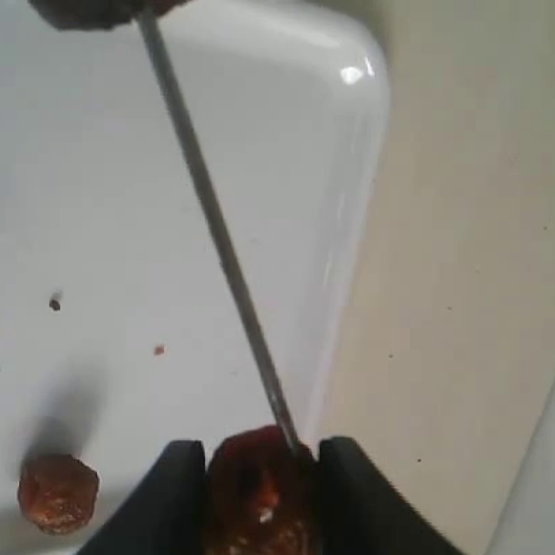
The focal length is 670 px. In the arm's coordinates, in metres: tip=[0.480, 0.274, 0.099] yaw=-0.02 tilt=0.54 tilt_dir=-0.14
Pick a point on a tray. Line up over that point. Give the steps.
Tray: pixel (3, 177)
Spot straight below the gripper: (263, 489)
Gap right in the image ≈ -0.016 m
Gap up in the image ≈ 0.033 m
Image right, in the arm's axes = (cos(yaw), sin(yaw)) = (cos(-0.02), sin(-0.02)) = (1.000, -0.020)
Image up, in the arm's axes = (-sin(yaw), cos(yaw)) = (0.020, 1.000)
Move = gap right × image right + gap up × image up = -0.016 × (1.000, -0.020) + 0.033 × (0.020, 1.000) = (-0.015, 0.033) m
Goal = tip + move = (0.480, 0.274) + (-0.015, 0.033) = (0.465, 0.307) m
Length of the move = √((-0.015)² + 0.033²) = 0.036 m
Lined up before the move (within 0.02 m)? 0.036 ≥ 0.02, so no
